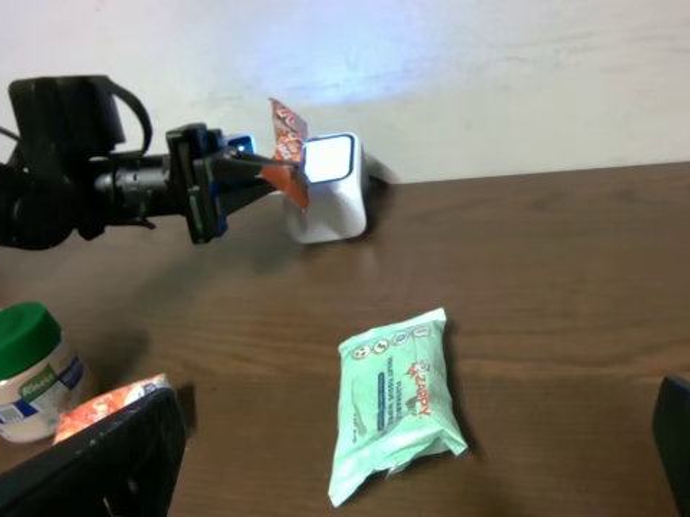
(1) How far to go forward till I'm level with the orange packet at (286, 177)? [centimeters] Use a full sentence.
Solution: Looking down the gripper's axis, the fingertips are behind the orange packet at (286, 177) by 33.3 cm.
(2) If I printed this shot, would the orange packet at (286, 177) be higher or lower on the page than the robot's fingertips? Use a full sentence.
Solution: The orange packet at (286, 177) is higher in the shot.
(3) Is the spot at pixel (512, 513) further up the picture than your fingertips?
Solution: No.
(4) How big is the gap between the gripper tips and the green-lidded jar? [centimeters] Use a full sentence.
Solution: From the end effector fingertips to the green-lidded jar it is 34.7 cm.
